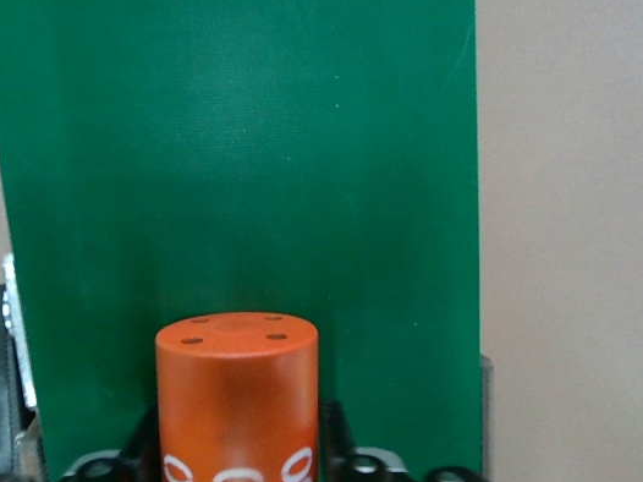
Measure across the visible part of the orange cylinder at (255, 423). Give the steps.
Actual span: about 4.3 cm
Opposite edges: (160, 423), (317, 423)
Span in the image = 317 - 160 = 157 px
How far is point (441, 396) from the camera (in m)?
0.168
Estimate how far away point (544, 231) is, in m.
0.251
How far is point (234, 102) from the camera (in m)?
0.141
